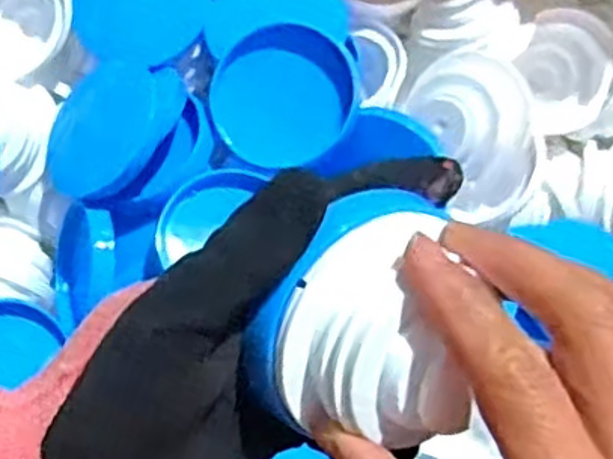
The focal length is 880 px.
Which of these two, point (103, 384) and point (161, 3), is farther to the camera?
point (161, 3)

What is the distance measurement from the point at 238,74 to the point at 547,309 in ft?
0.972

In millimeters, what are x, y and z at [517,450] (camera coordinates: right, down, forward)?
(49, 53, 217)

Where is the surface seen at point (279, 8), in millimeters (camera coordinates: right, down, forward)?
(-18, -127, 526)

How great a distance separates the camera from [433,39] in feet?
1.821

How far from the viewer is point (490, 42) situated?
552 millimetres

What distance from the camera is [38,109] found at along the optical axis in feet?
1.684

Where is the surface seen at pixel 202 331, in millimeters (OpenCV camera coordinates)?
(-29, 28, 241)

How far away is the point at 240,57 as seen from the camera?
0.500 m

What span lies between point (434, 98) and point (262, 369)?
30.5 centimetres

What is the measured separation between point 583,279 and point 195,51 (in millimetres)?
344

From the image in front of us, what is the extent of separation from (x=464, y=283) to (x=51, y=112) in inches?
13.81

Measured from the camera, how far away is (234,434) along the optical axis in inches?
11.08

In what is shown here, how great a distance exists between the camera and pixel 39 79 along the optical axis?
520 millimetres

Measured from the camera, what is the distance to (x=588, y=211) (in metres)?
0.581

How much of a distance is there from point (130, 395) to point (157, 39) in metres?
0.326

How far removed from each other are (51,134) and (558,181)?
315 millimetres

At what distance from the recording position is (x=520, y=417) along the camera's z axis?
218mm

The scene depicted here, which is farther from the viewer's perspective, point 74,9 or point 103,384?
point 74,9

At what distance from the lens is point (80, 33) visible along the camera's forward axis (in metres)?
0.513
